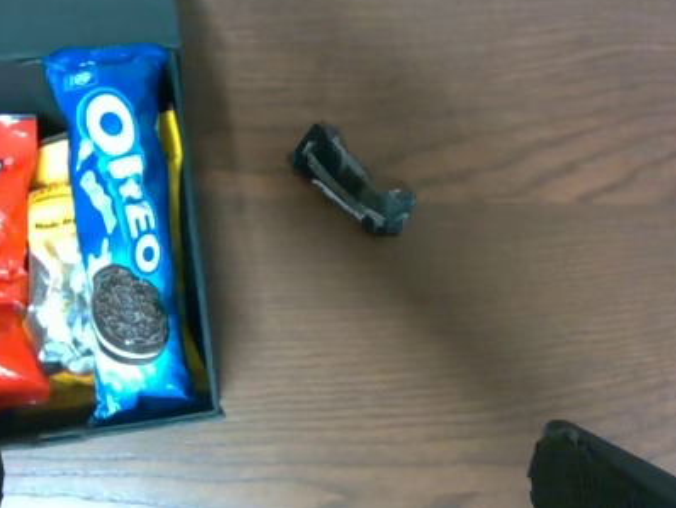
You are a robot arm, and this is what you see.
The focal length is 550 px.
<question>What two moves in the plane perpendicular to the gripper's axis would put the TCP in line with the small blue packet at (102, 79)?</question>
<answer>7.5 centimeters to the left / 4.3 centimeters up</answer>
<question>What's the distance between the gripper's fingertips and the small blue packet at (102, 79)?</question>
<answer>21.5 centimeters</answer>
